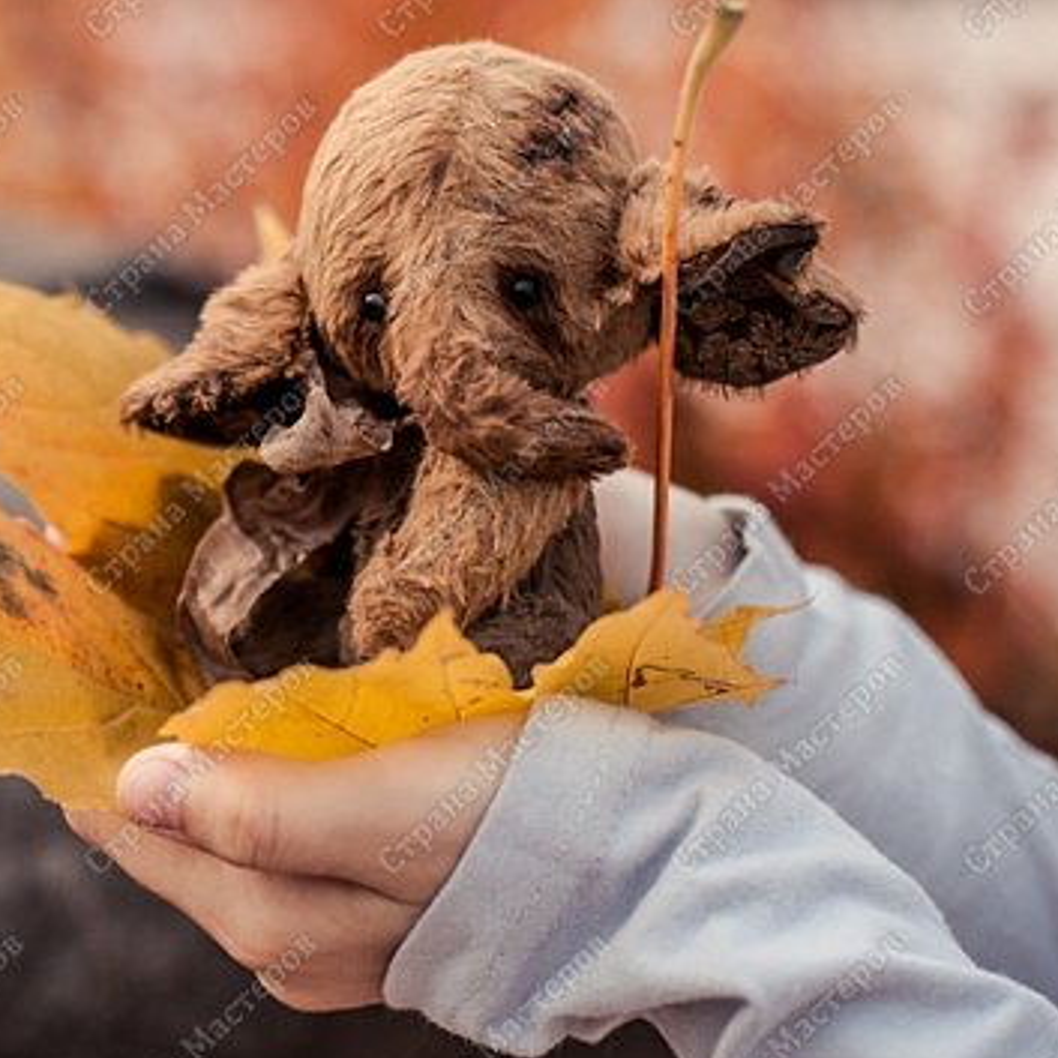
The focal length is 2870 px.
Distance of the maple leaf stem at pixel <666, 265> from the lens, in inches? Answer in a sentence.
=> The maple leaf stem at pixel <666, 265> lies at roughly 22.2 inches from the camera.
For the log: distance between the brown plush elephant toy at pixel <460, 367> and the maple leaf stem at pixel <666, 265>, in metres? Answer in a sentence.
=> The segment joining the brown plush elephant toy at pixel <460, 367> and the maple leaf stem at pixel <666, 265> has a length of 0.046 metres.
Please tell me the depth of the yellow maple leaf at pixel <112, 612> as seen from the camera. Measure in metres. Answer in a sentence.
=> From the viewpoint of this photo, the yellow maple leaf at pixel <112, 612> is 0.624 metres away.
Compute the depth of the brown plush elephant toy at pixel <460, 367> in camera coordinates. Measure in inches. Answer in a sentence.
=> Along the camera's viewing axis, the brown plush elephant toy at pixel <460, 367> is 22.1 inches out.
